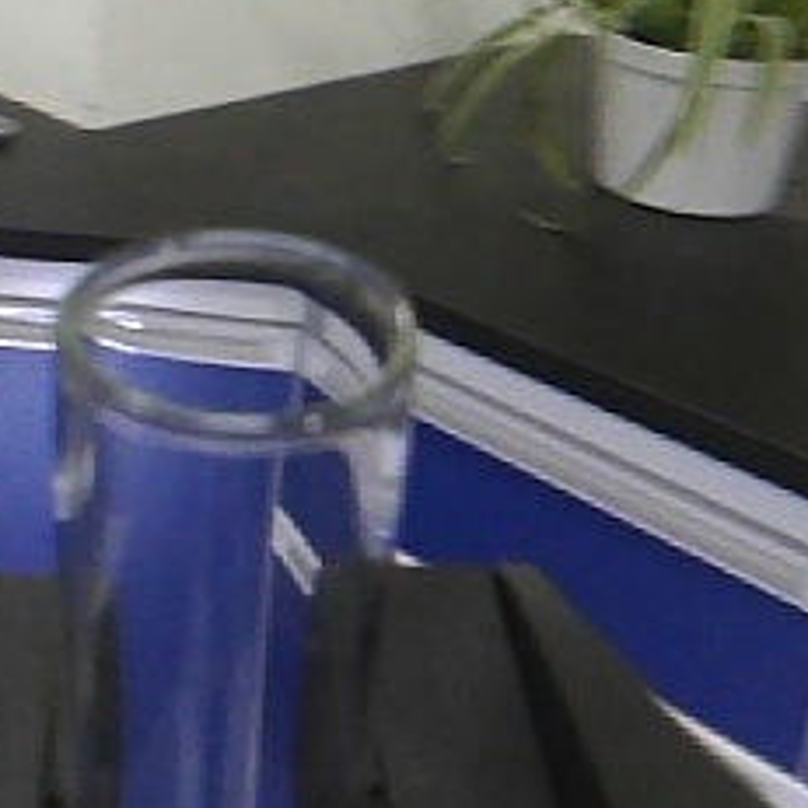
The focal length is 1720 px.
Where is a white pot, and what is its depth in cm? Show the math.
Position in the image: (732, 166)
Opposite edges: (591, 116), (795, 146)
Size in pixels = sqrt((795 - 591)**2 + (146 - 116)**2) = 206 px
True size ~ 15.2 cm
Depth = focal length * true size / size in pixels = 1720 * 15.2 / 206 = 126.9 cm
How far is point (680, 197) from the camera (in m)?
1.320
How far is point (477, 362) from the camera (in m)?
1.121
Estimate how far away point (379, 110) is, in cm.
151.1
